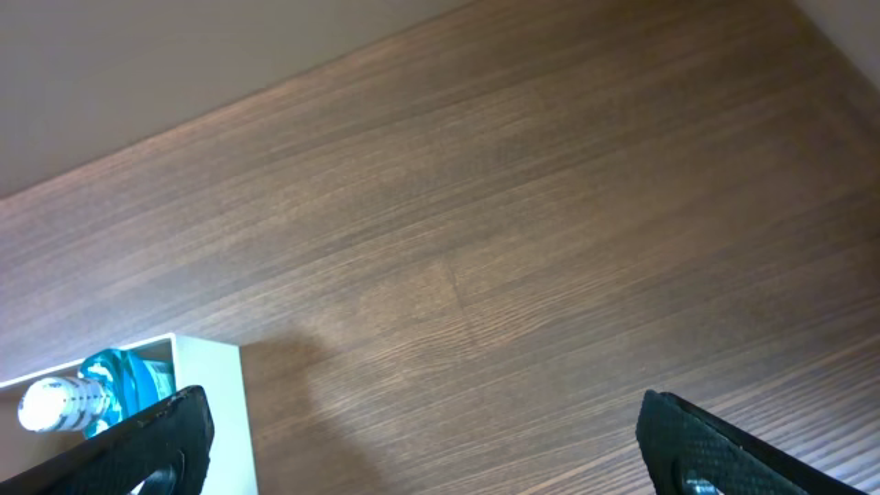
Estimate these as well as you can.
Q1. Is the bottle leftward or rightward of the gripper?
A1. left

